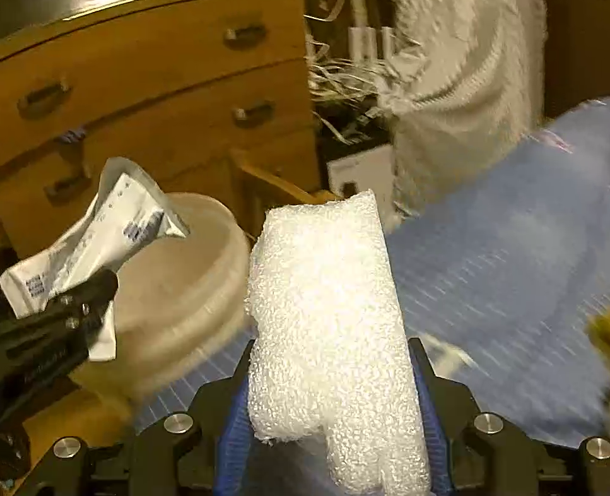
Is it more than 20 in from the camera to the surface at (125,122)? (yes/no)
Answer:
Yes.
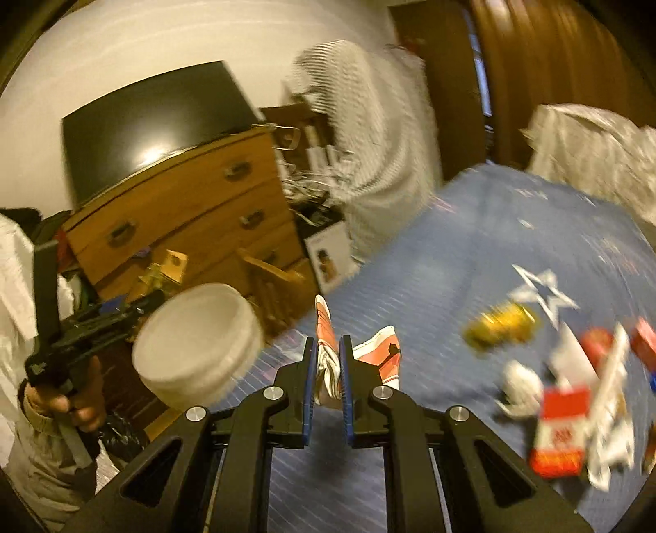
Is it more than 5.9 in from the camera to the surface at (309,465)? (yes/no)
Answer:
Yes.
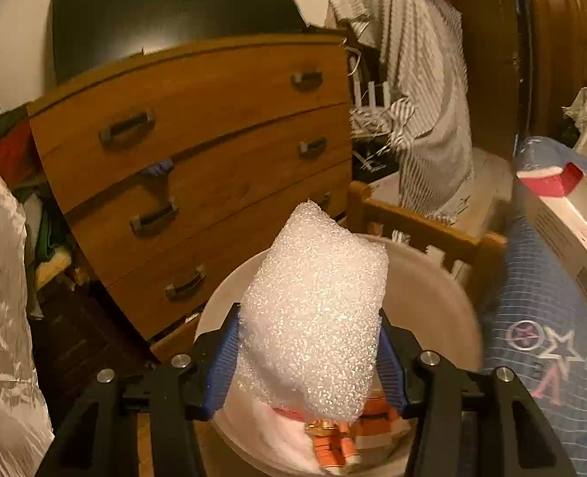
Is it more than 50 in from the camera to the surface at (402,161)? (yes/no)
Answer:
No.
